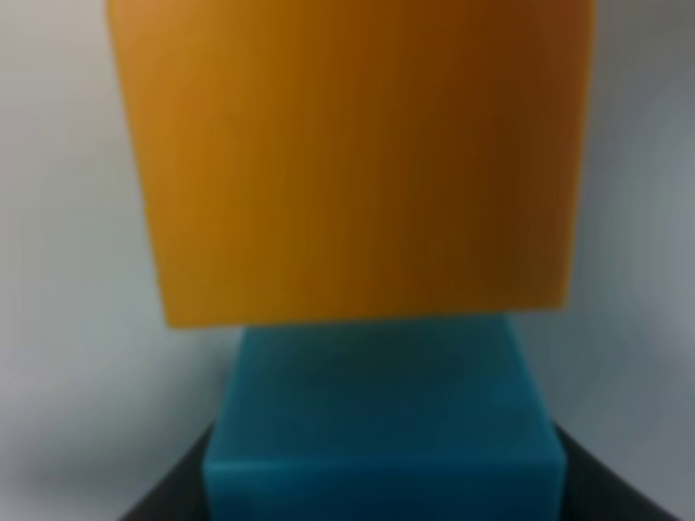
Seen from the camera, of point (149, 351) and the cyan-blue block seen at (381, 423) the further one is point (149, 351).
Of the pair the orange block seen at (358, 162) and point (679, 178), the one farther out is point (679, 178).
Point (585, 504) and the cyan-blue block seen at (381, 423) sit about 4cm from each other.
The segment joining the orange block seen at (358, 162) and point (149, 351) has a length of 7cm.
From where the picture was taken, point (611, 181) is about 12cm away.
